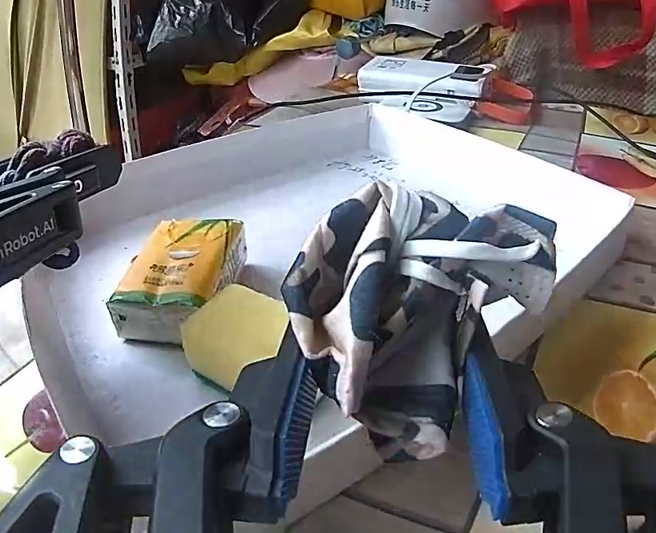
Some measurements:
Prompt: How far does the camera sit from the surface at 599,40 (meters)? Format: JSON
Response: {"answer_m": 0.540}

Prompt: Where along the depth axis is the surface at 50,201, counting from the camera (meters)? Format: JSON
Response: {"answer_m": 0.130}

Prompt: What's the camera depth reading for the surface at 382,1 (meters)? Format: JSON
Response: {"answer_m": 0.804}

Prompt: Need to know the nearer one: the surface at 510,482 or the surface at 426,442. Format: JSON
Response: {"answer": "surface at 510,482"}

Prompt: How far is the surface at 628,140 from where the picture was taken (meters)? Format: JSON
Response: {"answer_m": 0.408}

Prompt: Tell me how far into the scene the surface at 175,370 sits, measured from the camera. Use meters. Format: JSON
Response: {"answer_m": 0.216}

